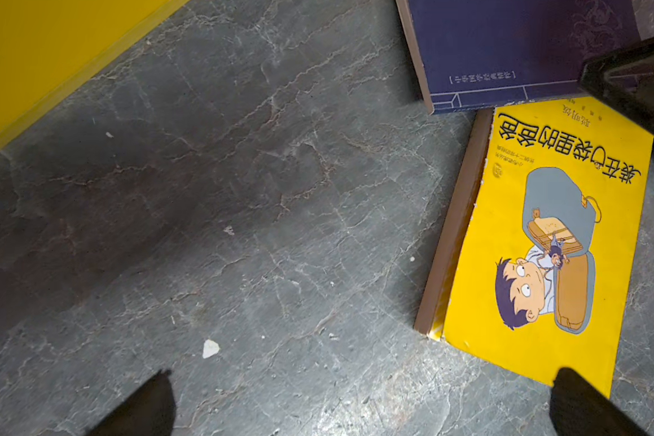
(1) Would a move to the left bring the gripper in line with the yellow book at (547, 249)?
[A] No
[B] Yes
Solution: A
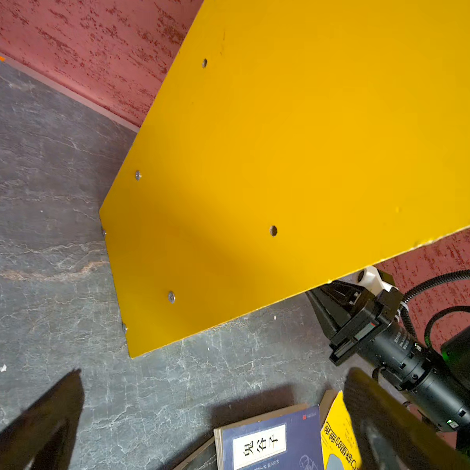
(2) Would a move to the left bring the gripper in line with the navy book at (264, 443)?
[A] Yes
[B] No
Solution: B
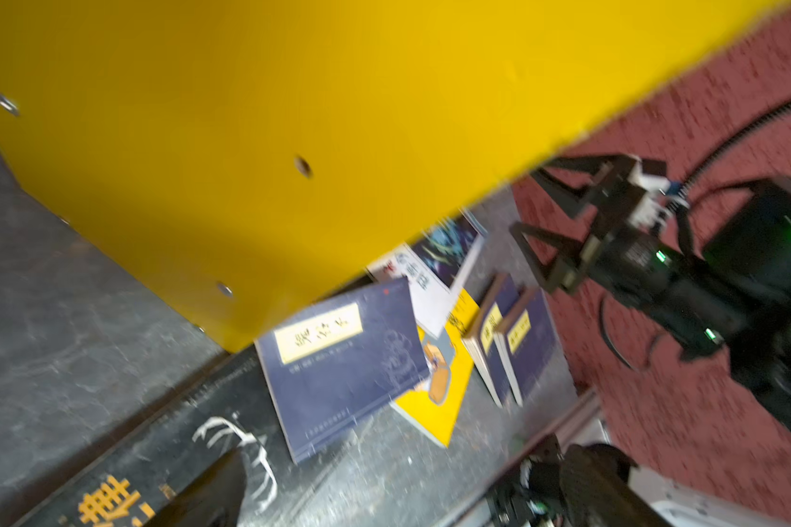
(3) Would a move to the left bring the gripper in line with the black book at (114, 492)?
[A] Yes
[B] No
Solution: A
